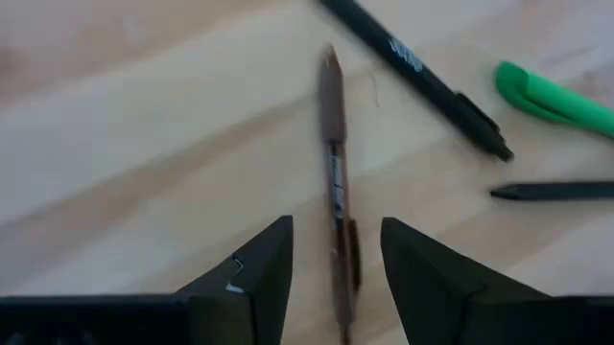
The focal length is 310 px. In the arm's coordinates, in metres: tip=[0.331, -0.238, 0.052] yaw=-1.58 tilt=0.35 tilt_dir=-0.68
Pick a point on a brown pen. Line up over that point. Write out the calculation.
Brown pen: at (335, 182)
Spot straight below the gripper: (313, 210)
Gap right in the picture ≈ 0.010 m
Gap up in the picture ≈ 0.013 m
Picture right, in the arm's axes = (cos(yaw), sin(yaw)) = (cos(-1.58), sin(-1.58)) = (-0.009, -1.000)
Picture up, in the arm's axes = (-sin(yaw), cos(yaw)) = (1.000, -0.009)
Move = gap right × picture right + gap up × picture up = 0.010 × (-0.009, -1.000) + 0.013 × (1.000, -0.009) = (0.013, -0.010) m
New position = tip + move = (0.331, -0.238) + (0.013, -0.010) = (0.344, -0.248) m
Length of the move = √(0.013² + (-0.010)²) = 0.016 m
Lined up before the move (within 0.02 m)? 0.016 < 0.02, so yes
